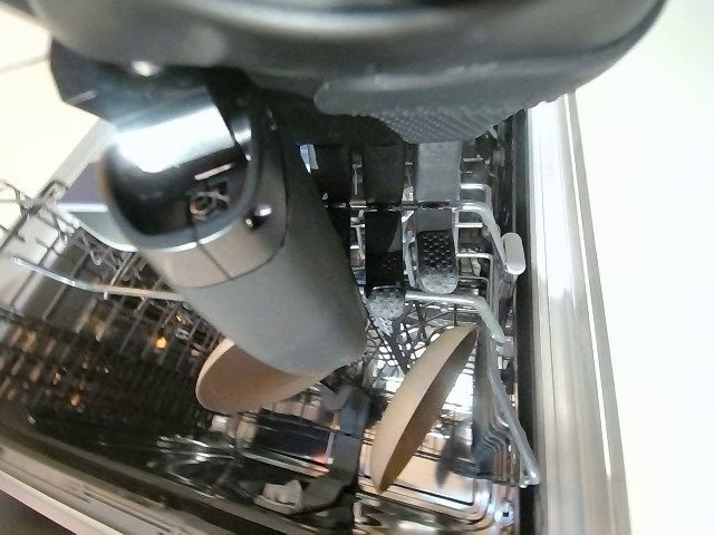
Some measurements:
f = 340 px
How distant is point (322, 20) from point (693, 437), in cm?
about 21.9 centimetres
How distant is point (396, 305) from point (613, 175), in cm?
about 24.0 centimetres
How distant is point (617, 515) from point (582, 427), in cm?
about 3.6 centimetres
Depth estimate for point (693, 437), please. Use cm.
about 15.3 centimetres
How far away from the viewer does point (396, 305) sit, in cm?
about 13.6 centimetres
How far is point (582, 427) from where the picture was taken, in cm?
about 16.6 centimetres
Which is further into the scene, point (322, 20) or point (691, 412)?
point (691, 412)
